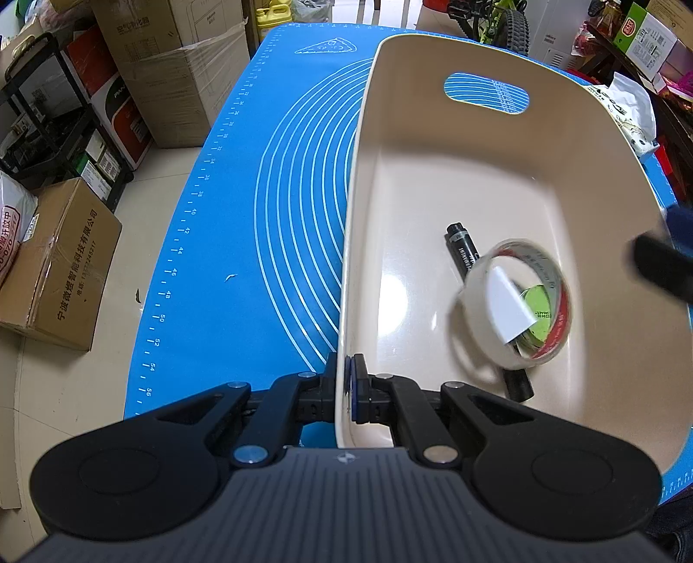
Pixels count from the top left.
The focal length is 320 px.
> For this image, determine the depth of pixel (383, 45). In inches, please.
7 in
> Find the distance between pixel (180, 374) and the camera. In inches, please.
8 in
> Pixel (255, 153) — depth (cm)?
29 cm
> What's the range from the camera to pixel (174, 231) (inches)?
10 in
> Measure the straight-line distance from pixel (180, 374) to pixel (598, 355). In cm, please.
31 cm
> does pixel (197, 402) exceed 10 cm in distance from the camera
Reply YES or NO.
NO
